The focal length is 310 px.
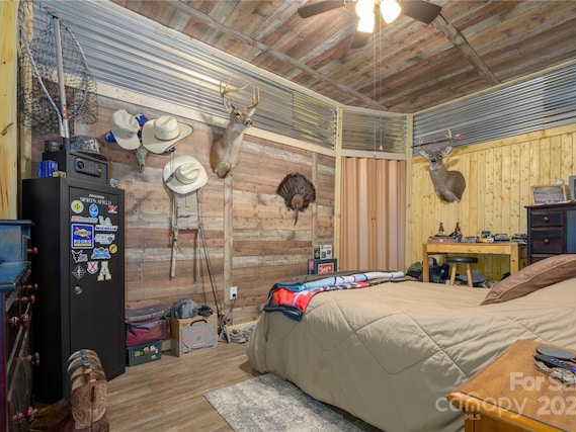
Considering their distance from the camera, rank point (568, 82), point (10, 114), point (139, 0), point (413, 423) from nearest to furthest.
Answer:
point (413, 423), point (10, 114), point (139, 0), point (568, 82)

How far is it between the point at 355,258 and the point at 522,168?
8.55ft

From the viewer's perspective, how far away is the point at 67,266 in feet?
6.99

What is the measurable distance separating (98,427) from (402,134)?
5396mm

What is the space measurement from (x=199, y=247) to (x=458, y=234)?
12.1 feet

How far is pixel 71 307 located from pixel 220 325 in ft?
5.36

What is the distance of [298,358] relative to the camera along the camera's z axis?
2144 mm

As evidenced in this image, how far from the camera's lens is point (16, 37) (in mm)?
2272

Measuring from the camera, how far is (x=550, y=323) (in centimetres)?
128

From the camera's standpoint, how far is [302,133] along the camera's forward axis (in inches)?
178

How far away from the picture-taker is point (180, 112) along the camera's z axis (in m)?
3.36

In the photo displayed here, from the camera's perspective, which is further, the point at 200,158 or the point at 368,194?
the point at 368,194

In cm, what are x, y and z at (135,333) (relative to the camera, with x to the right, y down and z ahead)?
(-132, 102, 268)

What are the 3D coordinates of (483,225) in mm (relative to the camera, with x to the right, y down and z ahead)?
(2855, 133, 4480)

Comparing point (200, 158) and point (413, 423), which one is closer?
point (413, 423)

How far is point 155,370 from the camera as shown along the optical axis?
260 cm

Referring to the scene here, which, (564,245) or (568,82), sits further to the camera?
(568,82)

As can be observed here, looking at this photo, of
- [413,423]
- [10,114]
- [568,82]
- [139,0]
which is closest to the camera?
[413,423]

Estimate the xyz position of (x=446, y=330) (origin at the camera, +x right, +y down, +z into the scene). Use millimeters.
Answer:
(735, 529, 1419)

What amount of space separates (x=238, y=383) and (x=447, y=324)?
63.9 inches

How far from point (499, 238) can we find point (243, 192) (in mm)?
3312

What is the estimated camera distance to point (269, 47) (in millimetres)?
3558

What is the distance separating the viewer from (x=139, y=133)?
2.95 m
